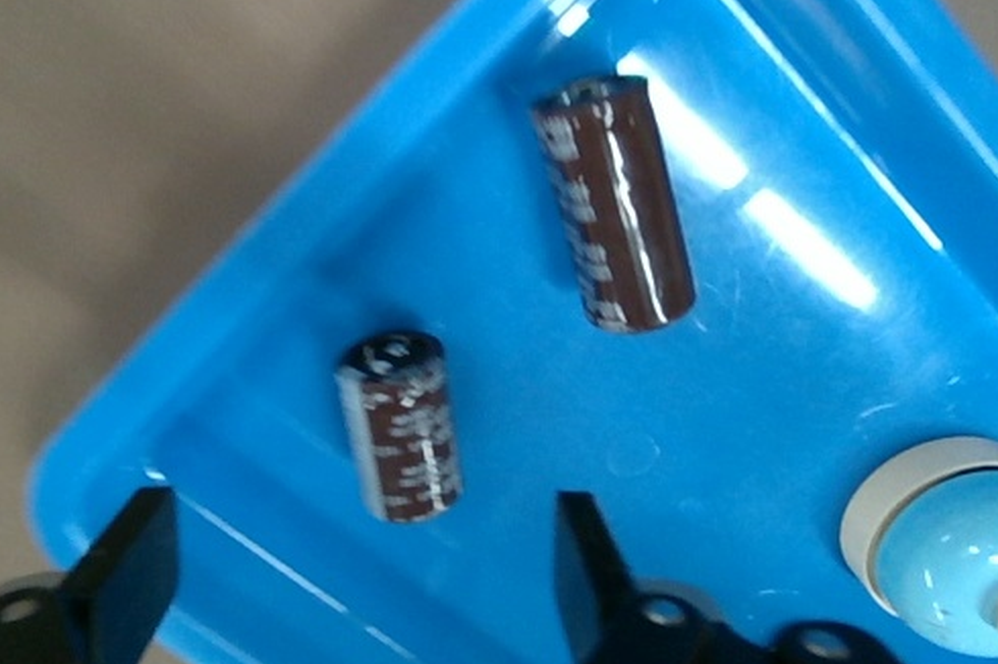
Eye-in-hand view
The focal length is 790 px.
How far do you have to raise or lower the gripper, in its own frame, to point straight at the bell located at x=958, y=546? down: 2.9 cm
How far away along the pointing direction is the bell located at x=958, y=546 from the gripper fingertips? 5.9 cm
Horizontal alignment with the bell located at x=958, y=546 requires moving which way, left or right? right
